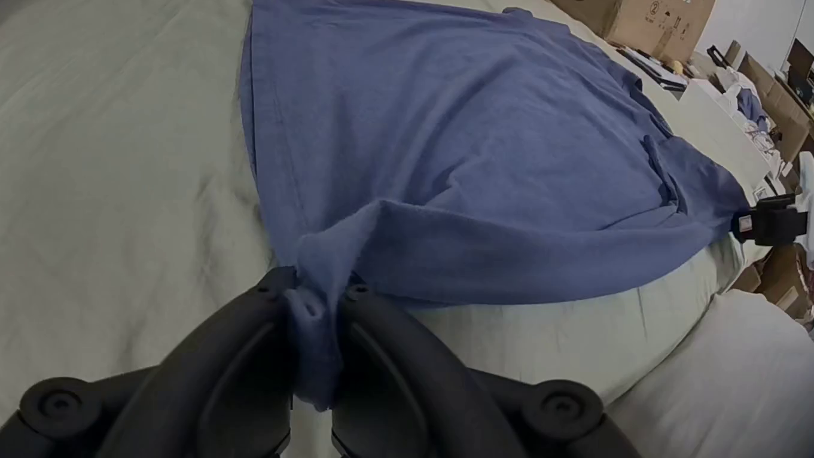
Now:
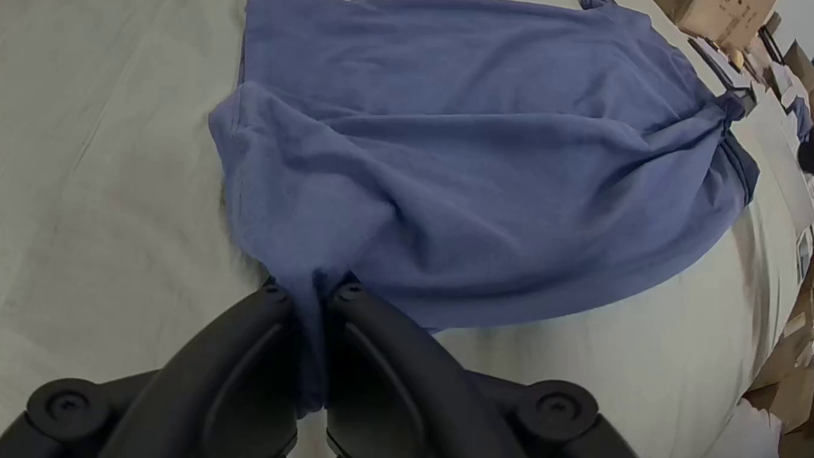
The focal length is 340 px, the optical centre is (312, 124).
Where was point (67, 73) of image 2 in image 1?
[123, 21]
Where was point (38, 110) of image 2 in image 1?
[101, 36]
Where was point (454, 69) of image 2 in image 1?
[383, 25]
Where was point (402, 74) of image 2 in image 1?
[348, 25]
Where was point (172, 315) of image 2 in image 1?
[192, 113]
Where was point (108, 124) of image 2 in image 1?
[157, 41]
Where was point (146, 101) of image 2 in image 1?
[184, 32]
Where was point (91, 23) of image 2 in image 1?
[139, 1]
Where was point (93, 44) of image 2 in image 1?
[142, 10]
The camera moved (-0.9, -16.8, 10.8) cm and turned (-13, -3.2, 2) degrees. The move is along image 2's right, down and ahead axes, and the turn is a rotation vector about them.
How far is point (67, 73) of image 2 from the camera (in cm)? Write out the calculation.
In image 1: (123, 21)
Lens distortion: too large to triangulate
Depth by eye ≈ 25.9 cm
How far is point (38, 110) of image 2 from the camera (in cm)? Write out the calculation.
In image 1: (101, 36)
Lens distortion: too large to triangulate
Depth by eye ≈ 23.3 cm
